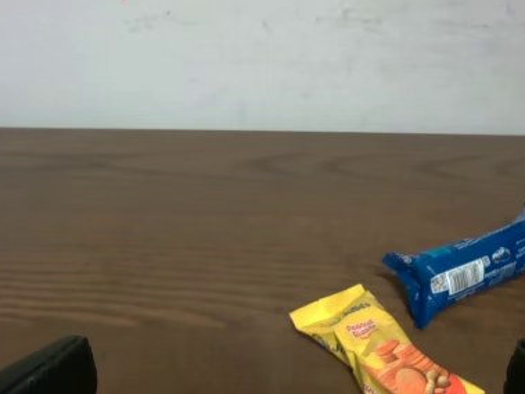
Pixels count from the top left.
sideways move needed to align with the blue packet located at (457, 269)? Use a full sentence. -> For the fingers to line up with the blue packet located at (457, 269), the hand should shift 4 inches to the right.
In the approach direction, what's the distance between the fingertips and the blue packet located at (457, 269)? Use a full sentence. -> Along the tool axis, the blue packet located at (457, 269) sits beyond the tool tip by 8 inches.
